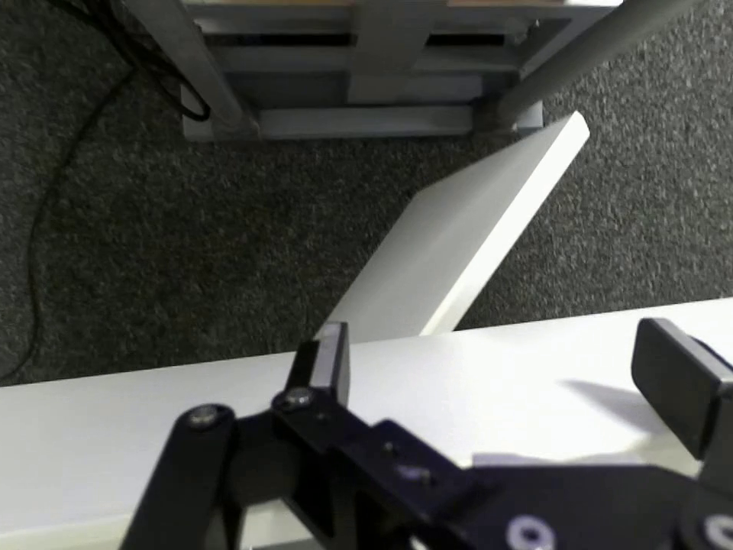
1. How far is the spot at pixel (129, 88) from where the picture was taken?
(A) 8.1 inches (B) 35.9 inches (C) 17.0 inches (D) 3.8 inches
(B)
2. Measured from the camera, is the spot at pixel (19, 345) farther than the spot at pixel (215, 100)?
(A) No (B) Yes
(B)
3. Estimate how far from the lens the spot at pixel (17, 189) is.
(A) 17.2 inches (B) 35.6 inches (C) 73.6 inches
(B)
4. depth of the spot at pixel (622, 303)
(A) 121.5 inches (B) 69.8 inches (C) 211.5 inches (D) 40.1 inches
(D)
5. How far is the spot at pixel (50, 215) to the spot at pixel (17, 189)?
(A) 4.9 inches (B) 2.6 inches (C) 1.4 inches (D) 8.9 inches
(B)
6. camera to the spot at pixel (50, 215) distance pls
(A) 35.9 inches (B) 73.0 inches
(A)
7. What distance separates the spot at pixel (26, 46) from the camera?
(A) 35.2 inches (B) 24.0 inches (C) 75.9 inches (D) 51.7 inches
(A)
